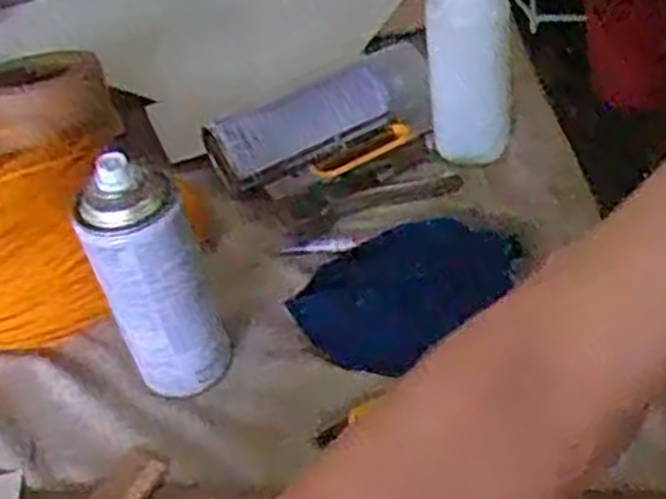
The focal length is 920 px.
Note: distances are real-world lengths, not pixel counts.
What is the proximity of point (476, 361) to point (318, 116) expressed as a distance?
1.616ft

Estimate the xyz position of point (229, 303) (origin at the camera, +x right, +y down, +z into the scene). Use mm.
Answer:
(-76, 41, 704)

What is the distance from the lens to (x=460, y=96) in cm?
76.8

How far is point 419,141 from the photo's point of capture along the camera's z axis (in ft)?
2.733

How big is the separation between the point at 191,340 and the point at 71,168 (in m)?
0.172

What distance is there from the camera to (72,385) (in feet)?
2.209

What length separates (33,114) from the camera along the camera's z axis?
80.6cm

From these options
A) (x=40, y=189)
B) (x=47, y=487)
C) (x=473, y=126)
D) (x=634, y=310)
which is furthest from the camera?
(x=473, y=126)

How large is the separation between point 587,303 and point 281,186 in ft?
1.640

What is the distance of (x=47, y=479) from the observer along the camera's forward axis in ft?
2.062

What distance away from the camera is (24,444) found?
64.4 cm

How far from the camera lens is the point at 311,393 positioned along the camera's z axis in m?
0.638

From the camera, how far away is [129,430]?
0.638 m

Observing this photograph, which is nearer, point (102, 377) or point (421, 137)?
point (102, 377)

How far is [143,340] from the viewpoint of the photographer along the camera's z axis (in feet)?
2.072

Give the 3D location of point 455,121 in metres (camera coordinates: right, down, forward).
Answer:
(0.104, -0.109, 0.778)

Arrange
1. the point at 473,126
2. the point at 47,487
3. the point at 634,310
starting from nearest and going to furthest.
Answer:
the point at 634,310, the point at 47,487, the point at 473,126

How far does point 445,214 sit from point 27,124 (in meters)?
0.358

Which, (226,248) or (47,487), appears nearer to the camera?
(47,487)

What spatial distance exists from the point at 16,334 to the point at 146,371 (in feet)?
0.350

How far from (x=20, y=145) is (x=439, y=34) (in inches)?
14.15

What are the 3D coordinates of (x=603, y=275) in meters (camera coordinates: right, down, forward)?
(0.098, 0.010, 0.326)

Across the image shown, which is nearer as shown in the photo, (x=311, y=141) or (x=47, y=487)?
(x=47, y=487)
